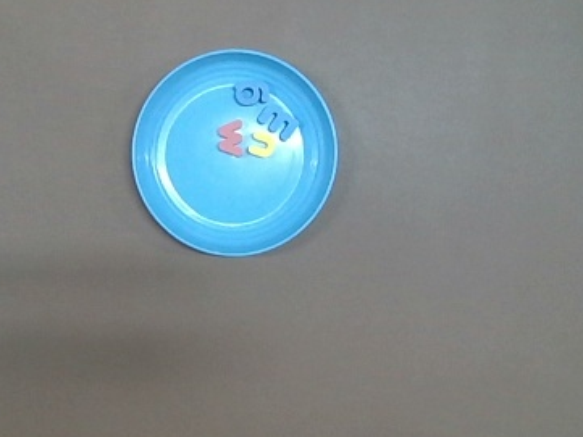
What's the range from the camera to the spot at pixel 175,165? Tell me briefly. Around 61.4 centimeters.
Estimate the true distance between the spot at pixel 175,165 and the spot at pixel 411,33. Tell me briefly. Approximately 26.3 centimeters.
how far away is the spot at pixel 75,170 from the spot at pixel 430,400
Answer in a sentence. I'd say 43.1 centimeters.
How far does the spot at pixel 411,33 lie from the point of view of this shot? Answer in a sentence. I'd say 63.1 centimeters.
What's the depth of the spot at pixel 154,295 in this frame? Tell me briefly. Roughly 62.3 centimeters from the viewpoint.
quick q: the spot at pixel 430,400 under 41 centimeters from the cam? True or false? false
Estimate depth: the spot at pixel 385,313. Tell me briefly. Looks like 64.5 centimeters.
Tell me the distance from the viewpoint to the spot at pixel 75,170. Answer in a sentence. The camera is 60.9 centimeters from the spot at pixel 75,170.
